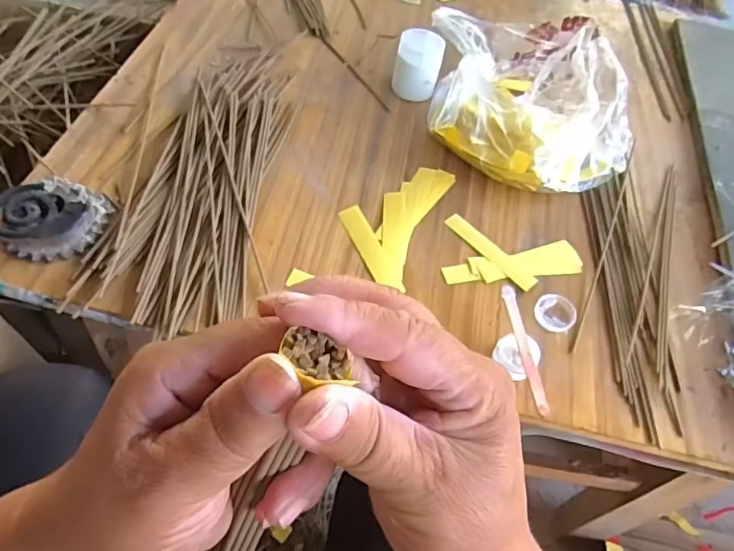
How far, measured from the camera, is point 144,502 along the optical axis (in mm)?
146

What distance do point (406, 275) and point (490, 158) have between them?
0.571ft

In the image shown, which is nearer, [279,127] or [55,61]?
[279,127]

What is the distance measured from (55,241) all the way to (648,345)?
545 millimetres

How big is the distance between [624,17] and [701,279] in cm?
52.4

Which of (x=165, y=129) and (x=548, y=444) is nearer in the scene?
(x=165, y=129)

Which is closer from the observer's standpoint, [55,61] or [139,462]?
[139,462]

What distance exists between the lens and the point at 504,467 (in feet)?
0.569

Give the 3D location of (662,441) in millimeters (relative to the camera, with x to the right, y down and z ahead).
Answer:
(247, 139, 449)

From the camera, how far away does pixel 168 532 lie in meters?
0.152

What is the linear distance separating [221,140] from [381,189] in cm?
17.8

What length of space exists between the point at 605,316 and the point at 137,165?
48.8cm

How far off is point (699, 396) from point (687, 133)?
14.98 inches

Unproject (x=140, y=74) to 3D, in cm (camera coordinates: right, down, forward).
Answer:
(-26.5, -23.5, 62.6)

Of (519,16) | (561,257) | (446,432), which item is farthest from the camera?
(519,16)

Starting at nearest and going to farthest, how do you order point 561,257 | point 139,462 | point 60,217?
point 139,462 < point 60,217 < point 561,257

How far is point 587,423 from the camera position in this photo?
451 mm

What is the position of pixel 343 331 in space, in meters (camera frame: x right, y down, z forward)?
(-0.007, 0.017, 0.160)

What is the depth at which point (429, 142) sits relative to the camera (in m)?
0.629

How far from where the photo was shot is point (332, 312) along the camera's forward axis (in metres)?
0.160

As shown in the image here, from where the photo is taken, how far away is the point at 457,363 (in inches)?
6.64

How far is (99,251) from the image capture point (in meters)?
0.481

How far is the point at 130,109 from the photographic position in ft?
1.954
